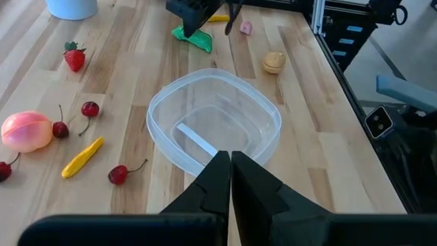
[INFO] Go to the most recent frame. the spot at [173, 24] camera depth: 0.569 m
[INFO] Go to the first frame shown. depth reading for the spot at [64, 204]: 0.293 m
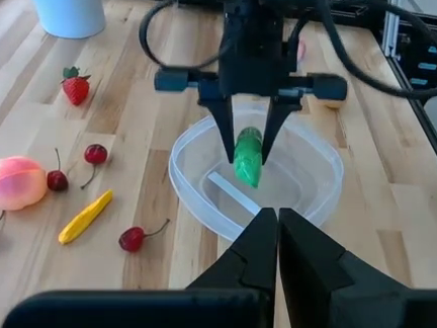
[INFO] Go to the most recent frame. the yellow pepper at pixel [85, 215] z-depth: 0.342 m
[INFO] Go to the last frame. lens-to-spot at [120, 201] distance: 0.367 m
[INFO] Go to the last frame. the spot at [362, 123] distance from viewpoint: 0.481 m
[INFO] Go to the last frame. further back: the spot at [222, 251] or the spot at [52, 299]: the spot at [222, 251]
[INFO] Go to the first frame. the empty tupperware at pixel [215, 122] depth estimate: 0.410 m
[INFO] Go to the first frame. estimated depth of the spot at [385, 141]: 0.424 m
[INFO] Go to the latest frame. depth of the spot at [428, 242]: 0.355 m
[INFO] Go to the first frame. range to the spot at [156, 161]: 0.349 m
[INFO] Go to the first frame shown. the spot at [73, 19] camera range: 0.516 m
